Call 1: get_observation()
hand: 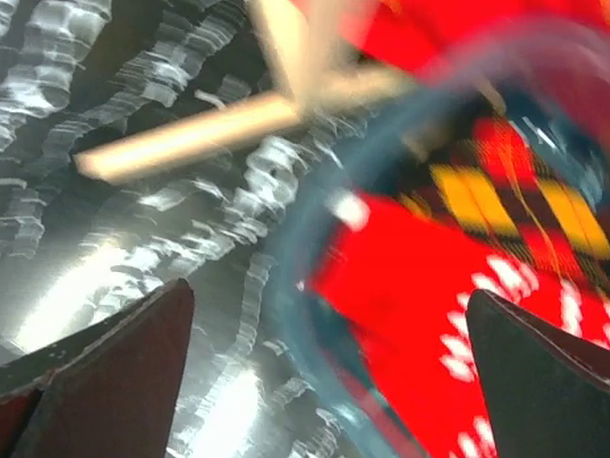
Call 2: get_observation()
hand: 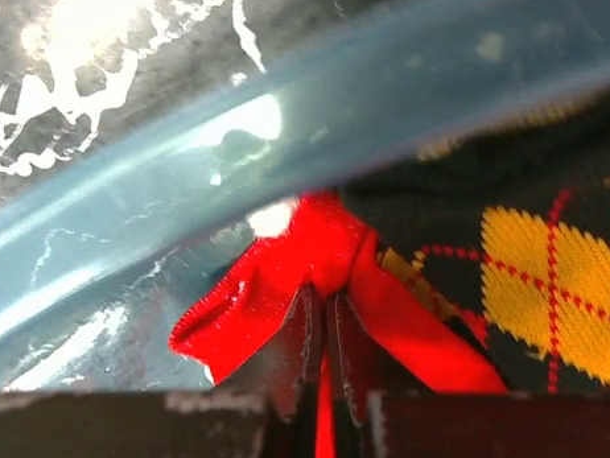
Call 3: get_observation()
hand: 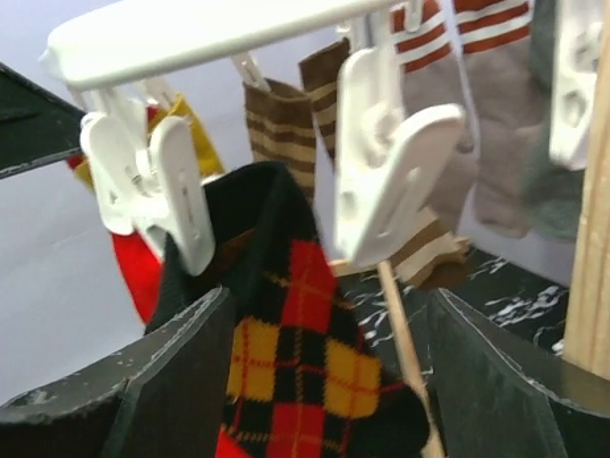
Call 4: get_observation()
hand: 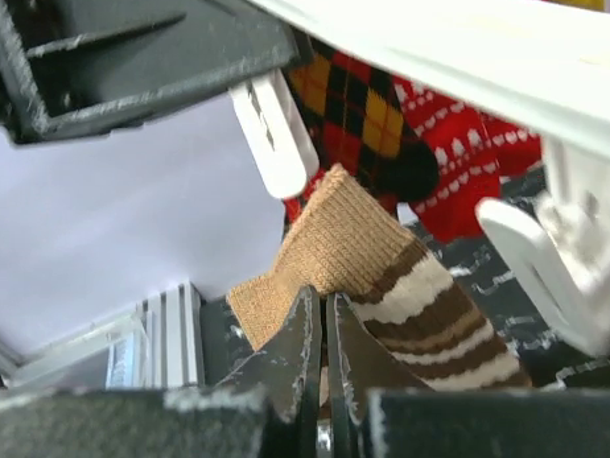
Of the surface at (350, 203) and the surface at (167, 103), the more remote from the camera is the surface at (167, 103).
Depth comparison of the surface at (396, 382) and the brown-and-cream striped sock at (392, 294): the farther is the brown-and-cream striped sock at (392, 294).
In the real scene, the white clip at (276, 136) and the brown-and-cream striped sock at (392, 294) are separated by 63 mm, point to point.
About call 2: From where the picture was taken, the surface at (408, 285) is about 135 mm away.
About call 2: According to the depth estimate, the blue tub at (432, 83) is 121 mm from the camera.
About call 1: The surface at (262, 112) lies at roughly 319 mm from the camera.
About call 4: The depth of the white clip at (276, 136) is 167 mm.
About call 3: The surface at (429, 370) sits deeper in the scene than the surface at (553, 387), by 533 mm.
